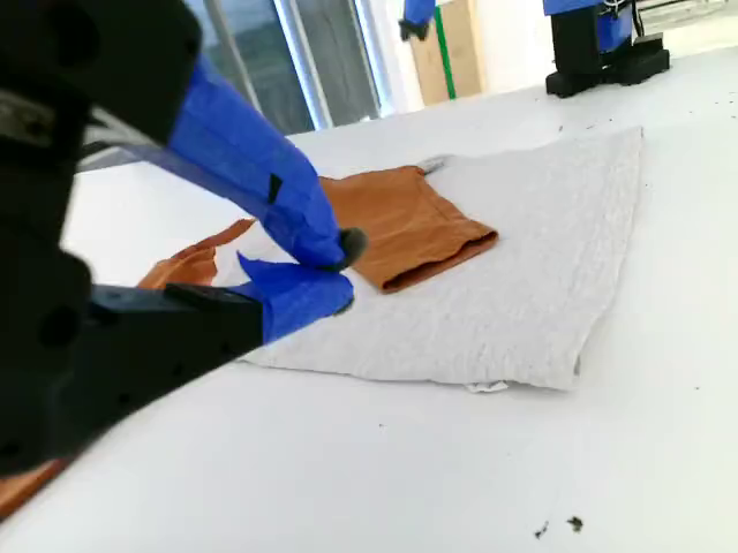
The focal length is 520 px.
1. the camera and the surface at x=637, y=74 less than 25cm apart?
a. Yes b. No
b. No
